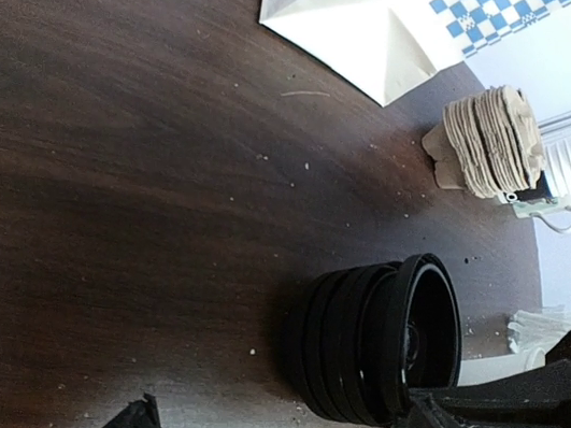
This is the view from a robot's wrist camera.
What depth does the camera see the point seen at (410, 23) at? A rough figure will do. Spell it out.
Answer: twenty-six centimetres
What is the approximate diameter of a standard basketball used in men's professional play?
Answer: A standard men's basketball is approximately 24 centimetres in diameter.
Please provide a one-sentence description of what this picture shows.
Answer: A dark wood-grain tabletop scattered with small pale specks holds a stack of round black containers, a stack of brown cardboard-like pieces, and a white paper-like item near a blue-and-white checked pattern.
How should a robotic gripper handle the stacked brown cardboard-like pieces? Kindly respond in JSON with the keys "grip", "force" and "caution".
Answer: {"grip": "Close the jaws on opposite sides of the stack", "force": "gentle", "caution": "Avoid crushing the pieces and keep the stack together while lifting"}
